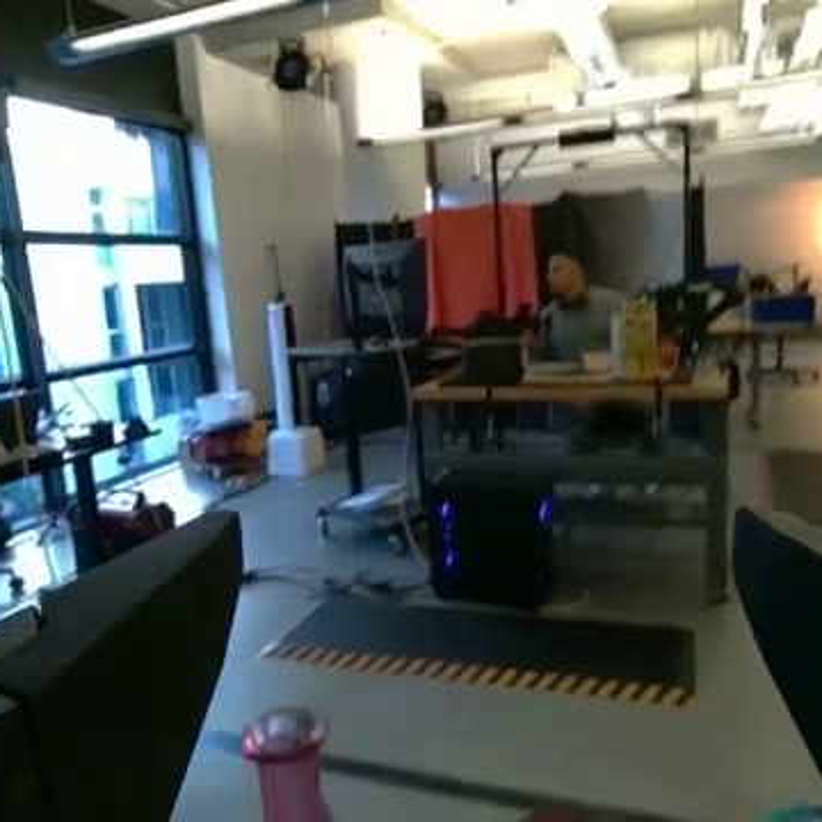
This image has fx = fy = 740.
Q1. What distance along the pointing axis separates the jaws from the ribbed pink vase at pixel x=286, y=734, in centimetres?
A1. ~13 cm

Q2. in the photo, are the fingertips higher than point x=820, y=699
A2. yes

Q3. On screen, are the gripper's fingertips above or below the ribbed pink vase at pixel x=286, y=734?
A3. above

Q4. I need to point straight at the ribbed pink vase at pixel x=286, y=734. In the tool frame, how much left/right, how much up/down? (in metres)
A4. 0.06 m to the left / 0.16 m down

